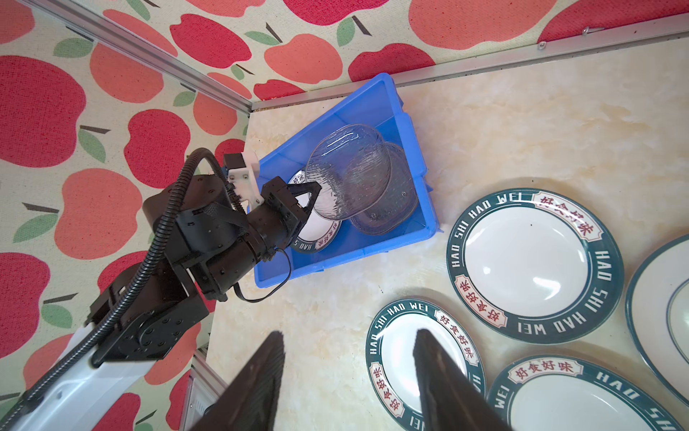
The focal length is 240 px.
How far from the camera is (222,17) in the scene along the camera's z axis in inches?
17.47

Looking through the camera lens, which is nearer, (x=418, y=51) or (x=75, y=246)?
(x=418, y=51)

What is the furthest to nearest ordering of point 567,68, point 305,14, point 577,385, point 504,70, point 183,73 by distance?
point 183,73, point 305,14, point 504,70, point 567,68, point 577,385

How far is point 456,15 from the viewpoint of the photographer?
1.154 ft

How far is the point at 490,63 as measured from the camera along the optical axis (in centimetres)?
38.8

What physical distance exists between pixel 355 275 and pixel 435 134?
278 mm

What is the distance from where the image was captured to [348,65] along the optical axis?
50.7 centimetres

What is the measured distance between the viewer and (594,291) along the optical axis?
0.274 m

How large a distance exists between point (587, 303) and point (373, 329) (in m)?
0.284

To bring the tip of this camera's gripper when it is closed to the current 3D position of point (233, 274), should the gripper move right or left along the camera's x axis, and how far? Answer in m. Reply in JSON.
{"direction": "left", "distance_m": 0.128}

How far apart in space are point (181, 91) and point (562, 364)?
35.83 inches

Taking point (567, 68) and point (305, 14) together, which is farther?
point (305, 14)

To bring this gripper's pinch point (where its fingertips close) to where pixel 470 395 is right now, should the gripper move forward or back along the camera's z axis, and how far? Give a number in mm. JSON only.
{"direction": "back", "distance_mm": 32}

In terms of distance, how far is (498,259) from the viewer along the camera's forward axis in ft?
1.101

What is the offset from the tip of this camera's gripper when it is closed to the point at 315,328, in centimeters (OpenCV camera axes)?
(-6.7, 18.5, 40.4)

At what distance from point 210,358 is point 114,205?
455mm

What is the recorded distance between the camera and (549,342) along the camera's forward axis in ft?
0.937

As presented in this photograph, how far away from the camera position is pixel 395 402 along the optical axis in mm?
381

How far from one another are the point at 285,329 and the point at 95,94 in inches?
24.82

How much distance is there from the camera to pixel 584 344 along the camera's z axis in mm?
282

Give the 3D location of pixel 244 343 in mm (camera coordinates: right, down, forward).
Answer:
(-267, 329, 617)

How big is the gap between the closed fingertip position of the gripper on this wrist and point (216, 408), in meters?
0.047

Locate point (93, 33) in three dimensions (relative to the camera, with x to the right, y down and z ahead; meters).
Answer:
(-0.528, -0.332, 0.498)

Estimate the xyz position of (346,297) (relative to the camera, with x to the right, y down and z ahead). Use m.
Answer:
(-0.004, 0.166, 0.467)

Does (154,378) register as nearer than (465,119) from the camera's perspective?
No

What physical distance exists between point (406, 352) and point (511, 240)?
0.228 m

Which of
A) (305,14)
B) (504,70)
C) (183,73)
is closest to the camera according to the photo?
(504,70)
